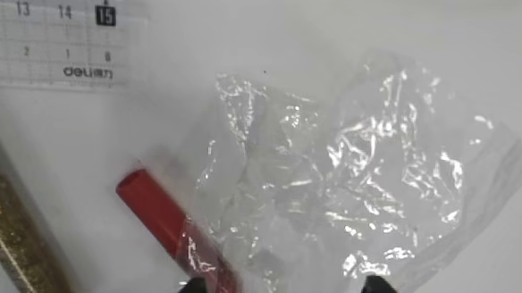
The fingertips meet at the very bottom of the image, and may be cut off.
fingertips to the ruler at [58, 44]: 9cm
